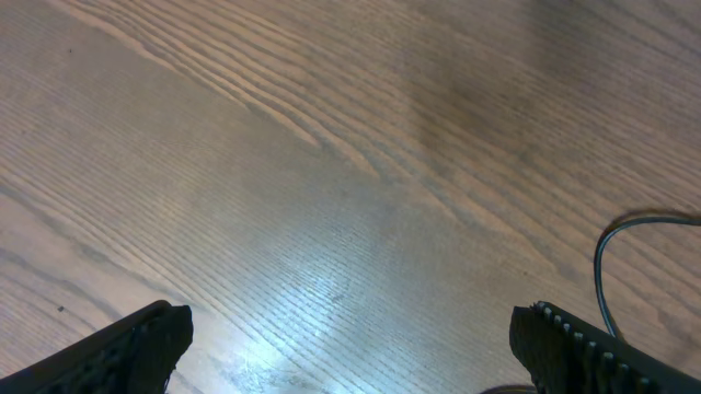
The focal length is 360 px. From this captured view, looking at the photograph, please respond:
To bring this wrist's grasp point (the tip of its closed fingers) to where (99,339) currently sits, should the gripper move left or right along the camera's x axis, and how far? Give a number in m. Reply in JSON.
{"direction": "left", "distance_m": 0.048}

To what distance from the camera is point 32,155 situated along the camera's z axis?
35.7 centimetres

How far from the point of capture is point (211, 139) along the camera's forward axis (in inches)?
12.95

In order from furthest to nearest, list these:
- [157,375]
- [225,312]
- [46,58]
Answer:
[46,58]
[225,312]
[157,375]

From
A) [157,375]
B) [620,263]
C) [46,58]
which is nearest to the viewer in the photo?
[157,375]

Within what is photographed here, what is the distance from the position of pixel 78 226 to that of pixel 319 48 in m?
0.292

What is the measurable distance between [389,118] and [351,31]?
0.282 ft

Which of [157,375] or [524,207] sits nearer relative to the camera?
[157,375]

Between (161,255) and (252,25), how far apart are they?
23.1 centimetres

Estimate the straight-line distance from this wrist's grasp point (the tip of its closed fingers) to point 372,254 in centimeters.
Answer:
21.2

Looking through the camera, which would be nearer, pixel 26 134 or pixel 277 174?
pixel 277 174

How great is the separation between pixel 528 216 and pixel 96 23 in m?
0.444

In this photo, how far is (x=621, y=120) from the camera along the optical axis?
0.917ft

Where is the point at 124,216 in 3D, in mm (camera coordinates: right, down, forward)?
(-221, 18, 340)

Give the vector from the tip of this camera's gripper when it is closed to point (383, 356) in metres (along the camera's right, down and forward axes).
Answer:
(0.027, 0.102, 0.207)

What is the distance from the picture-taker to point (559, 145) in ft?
0.938

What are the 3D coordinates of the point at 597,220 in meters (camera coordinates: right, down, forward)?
(0.194, 0.018, 0.281)

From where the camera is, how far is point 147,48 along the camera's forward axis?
341mm

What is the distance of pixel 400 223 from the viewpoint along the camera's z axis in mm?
303

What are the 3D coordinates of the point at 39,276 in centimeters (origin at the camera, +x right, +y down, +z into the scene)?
(-31.4, 7.9, 35.3)

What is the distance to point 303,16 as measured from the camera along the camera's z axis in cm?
31.9

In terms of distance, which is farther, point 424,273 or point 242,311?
point 242,311

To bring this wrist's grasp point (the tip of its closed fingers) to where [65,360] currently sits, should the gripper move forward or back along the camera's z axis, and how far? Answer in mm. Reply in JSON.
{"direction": "back", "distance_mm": 33}

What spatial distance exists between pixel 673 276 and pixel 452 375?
7.38 inches

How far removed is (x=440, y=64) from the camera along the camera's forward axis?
0.301 meters

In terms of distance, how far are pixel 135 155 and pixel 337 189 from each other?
201 mm

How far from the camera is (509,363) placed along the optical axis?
288 millimetres
